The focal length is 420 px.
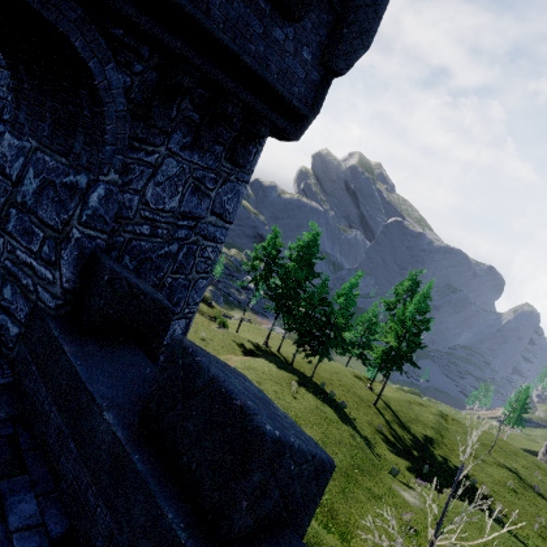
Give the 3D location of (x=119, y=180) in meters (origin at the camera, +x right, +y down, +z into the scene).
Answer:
(-1.97, -1.20, 5.10)

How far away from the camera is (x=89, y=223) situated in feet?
15.9

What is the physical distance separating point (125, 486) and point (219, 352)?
35121mm

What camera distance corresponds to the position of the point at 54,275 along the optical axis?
5.03 meters

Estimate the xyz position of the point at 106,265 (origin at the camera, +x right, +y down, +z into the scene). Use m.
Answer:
(-1.95, -0.11, 4.77)

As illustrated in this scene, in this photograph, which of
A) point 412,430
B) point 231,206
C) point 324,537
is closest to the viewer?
point 231,206

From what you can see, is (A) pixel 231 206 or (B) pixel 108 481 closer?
(B) pixel 108 481

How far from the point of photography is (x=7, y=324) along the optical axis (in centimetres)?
543

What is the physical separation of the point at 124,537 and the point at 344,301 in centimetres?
3435

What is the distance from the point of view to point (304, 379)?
3590 cm

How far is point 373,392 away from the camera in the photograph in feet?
152

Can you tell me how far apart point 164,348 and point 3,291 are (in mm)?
3011

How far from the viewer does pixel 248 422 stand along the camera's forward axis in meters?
3.12

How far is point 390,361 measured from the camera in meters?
40.8

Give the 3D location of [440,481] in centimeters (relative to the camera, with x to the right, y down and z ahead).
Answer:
(1253, 1541, 3465)

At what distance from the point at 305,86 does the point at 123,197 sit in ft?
12.0

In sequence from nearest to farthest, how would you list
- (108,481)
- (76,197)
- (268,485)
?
(268,485), (108,481), (76,197)

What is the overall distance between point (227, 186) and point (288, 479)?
488 cm

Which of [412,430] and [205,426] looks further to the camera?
[412,430]

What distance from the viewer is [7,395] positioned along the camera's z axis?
500 centimetres

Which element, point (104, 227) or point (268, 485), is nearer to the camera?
point (268, 485)

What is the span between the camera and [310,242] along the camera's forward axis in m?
41.8

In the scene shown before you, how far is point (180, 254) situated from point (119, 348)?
7.29ft
